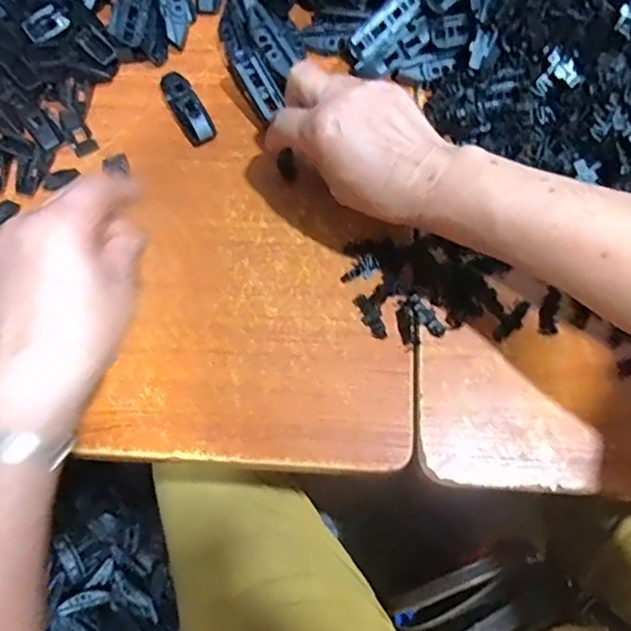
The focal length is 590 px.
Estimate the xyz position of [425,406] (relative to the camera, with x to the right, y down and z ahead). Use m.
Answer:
(0.073, 0.060, 0.391)

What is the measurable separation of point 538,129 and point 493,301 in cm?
13.3

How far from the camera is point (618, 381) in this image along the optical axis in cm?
39.6

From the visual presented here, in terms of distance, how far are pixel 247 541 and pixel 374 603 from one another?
12.4 cm

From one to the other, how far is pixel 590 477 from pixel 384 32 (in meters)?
0.36

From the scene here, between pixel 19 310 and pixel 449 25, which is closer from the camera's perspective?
pixel 19 310

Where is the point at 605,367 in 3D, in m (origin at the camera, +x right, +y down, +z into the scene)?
(0.195, 0.035, 0.398)

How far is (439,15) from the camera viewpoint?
452 millimetres

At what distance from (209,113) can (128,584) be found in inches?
27.53

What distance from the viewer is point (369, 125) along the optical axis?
358mm

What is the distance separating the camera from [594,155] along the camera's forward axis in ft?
1.34

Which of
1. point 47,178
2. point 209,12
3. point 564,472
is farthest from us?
point 209,12

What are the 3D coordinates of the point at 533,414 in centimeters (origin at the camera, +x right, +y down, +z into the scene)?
(14.3, 6.5, 38.8)

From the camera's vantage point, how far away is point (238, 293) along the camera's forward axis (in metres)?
0.42

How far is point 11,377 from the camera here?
0.883 ft

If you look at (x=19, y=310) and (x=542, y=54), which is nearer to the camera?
(x=19, y=310)

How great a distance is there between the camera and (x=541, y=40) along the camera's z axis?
415 mm

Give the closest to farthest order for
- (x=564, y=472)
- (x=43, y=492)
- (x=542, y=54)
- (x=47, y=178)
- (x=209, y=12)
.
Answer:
(x=43, y=492) < (x=564, y=472) < (x=542, y=54) < (x=47, y=178) < (x=209, y=12)

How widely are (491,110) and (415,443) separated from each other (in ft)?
0.84

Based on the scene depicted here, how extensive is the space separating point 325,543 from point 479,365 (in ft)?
0.74

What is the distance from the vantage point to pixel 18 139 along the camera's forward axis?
464 millimetres

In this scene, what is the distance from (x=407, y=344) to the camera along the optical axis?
404 mm
